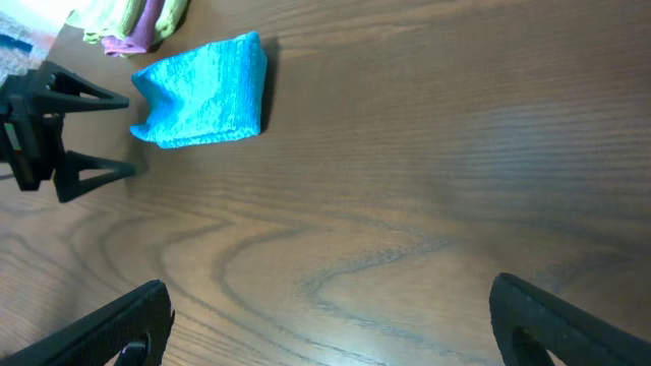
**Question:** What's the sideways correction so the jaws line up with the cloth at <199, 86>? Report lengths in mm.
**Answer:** Left: 129 millimetres

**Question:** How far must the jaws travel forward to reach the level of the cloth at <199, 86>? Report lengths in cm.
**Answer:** 27.9 centimetres

